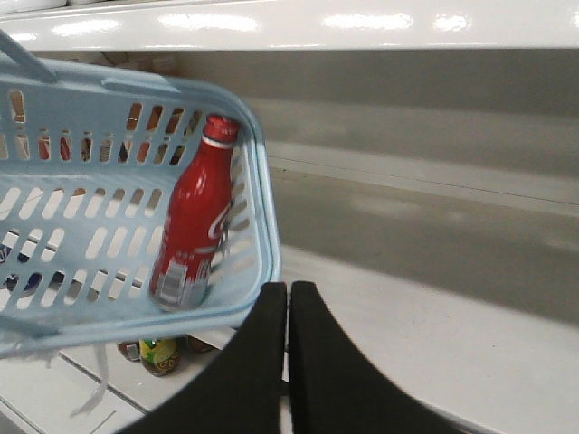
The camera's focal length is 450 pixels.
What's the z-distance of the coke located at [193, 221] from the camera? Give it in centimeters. The z-distance from the camera to the coke located at [193, 221] is 38.8 centimeters.
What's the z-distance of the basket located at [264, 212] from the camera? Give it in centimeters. The z-distance from the camera to the basket located at [264, 212] is 32.0 centimeters.
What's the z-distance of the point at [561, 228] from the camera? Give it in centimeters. The z-distance from the camera to the point at [561, 228] is 54.6 centimeters.
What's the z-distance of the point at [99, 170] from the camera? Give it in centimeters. The z-distance from the camera to the point at [99, 170] is 43.1 centimeters.
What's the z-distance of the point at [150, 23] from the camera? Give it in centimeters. The z-distance from the camera to the point at [150, 23] is 31.9 centimeters.
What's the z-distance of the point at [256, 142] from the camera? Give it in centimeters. The z-distance from the camera to the point at [256, 142] is 35.6 centimeters.
